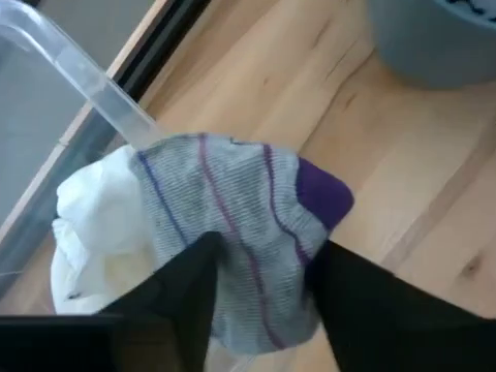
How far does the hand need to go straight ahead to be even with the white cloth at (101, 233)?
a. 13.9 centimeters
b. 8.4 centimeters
b
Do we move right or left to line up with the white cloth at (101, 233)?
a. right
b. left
b
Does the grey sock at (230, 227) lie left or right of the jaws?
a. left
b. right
a
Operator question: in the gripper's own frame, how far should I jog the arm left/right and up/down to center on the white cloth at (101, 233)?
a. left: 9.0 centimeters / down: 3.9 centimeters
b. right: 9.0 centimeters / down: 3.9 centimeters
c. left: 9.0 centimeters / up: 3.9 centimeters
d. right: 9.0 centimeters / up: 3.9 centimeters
a
